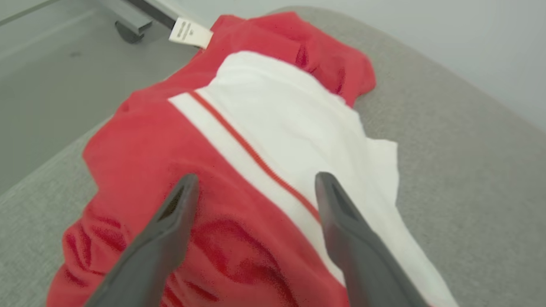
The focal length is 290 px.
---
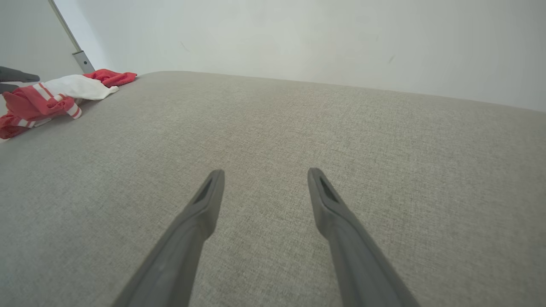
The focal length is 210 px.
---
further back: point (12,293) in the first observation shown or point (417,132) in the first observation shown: point (417,132) in the first observation shown
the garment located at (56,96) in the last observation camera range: 0.30 meters
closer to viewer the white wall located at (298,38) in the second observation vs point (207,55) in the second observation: the white wall located at (298,38) in the second observation
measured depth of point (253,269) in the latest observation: 0.11 meters
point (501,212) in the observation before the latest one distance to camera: 0.22 meters
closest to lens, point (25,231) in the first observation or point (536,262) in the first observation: point (25,231) in the first observation
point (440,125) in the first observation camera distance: 0.27 meters
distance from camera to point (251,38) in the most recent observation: 0.52 meters
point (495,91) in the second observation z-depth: 0.34 meters
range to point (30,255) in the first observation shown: 0.14 meters
